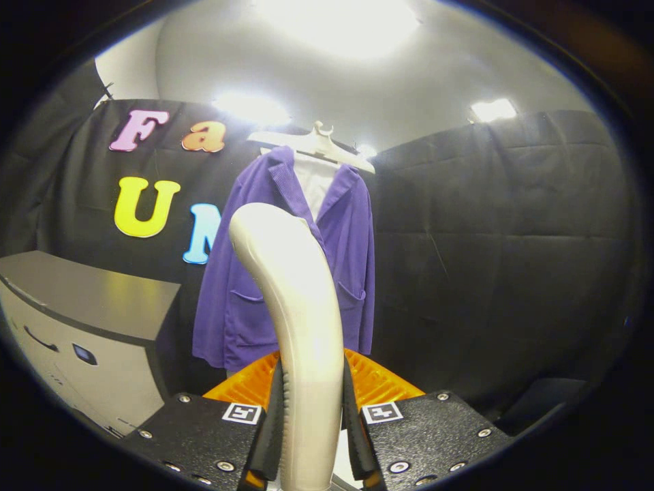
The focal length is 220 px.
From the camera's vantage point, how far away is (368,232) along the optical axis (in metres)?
0.573

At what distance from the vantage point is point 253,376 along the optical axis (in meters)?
0.092

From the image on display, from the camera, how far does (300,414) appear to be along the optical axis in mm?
78

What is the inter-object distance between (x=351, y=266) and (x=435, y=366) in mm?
629

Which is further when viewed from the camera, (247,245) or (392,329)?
(392,329)

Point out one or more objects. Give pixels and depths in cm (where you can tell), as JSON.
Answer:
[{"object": "white hanger", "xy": [317, 144]}, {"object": "purple jacket", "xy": [243, 277], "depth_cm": 41.0}, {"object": "grey bench", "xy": [88, 293]}, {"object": "steamer", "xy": [293, 307], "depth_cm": 10.8}]

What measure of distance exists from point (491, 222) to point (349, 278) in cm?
56.2

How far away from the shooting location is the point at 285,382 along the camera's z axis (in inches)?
3.67

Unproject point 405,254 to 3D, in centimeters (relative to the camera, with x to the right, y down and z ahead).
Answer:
(34.5, 4.4, 93.5)

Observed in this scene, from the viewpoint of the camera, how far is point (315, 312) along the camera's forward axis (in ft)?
0.358

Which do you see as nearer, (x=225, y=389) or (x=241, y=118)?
(x=225, y=389)

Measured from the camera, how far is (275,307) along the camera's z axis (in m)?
0.110

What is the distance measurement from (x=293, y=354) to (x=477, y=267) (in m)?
0.764

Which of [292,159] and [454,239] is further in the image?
[454,239]

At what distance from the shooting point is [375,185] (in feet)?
3.894

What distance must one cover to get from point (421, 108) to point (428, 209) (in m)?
1.689

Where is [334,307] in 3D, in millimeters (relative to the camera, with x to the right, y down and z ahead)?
(4, 39, 118)

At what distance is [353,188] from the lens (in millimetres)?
535
